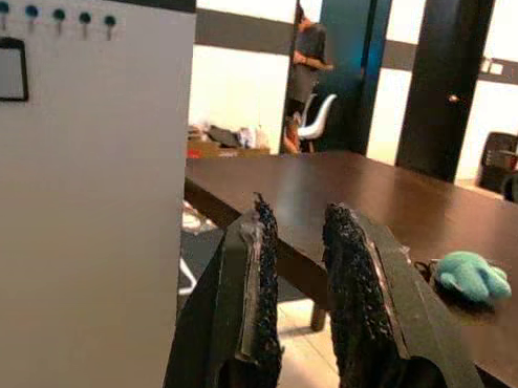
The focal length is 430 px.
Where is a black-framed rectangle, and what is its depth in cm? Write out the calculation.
Pixel: (5, 67)
Edges: (2, 36), (7, 101)
Apparent size = sqrt((7 - 2)^2 + (101 - 36)^2) = 65 px
Physical size: about 9.3 cm
Distance from the camera = focal length * physical size / apparent size = 430 * 9.3 / 65 = 61.5 cm
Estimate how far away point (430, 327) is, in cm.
7.2
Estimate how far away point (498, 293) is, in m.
0.500
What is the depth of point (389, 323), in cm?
7.1
